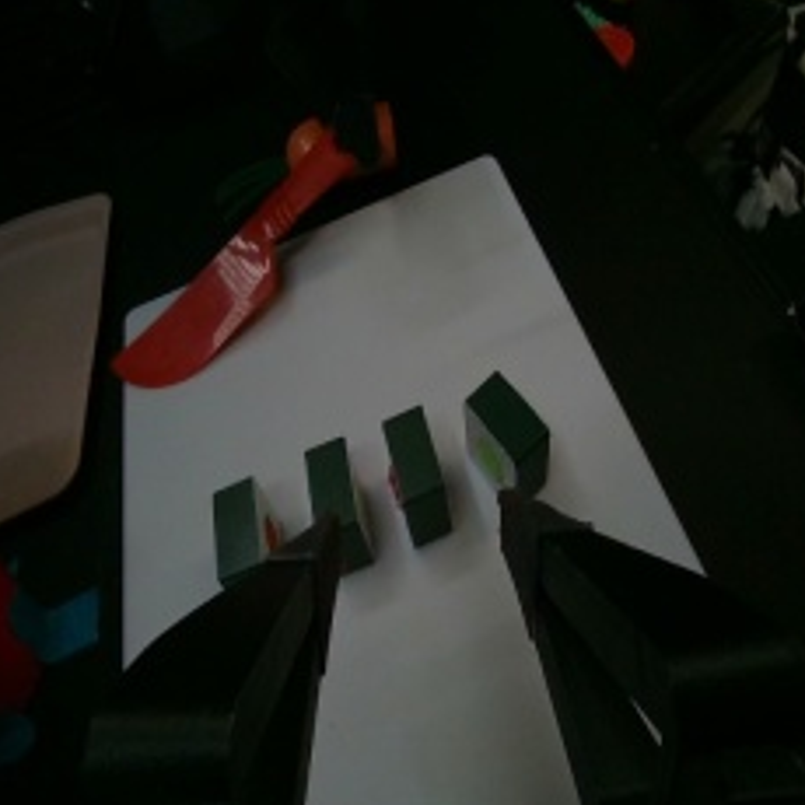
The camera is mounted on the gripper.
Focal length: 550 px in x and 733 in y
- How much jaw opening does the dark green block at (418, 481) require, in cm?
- 2.2 cm
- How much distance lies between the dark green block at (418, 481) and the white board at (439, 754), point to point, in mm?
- 89 mm
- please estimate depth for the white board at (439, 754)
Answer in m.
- 0.235 m
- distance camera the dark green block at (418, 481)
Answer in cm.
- 24.7 cm
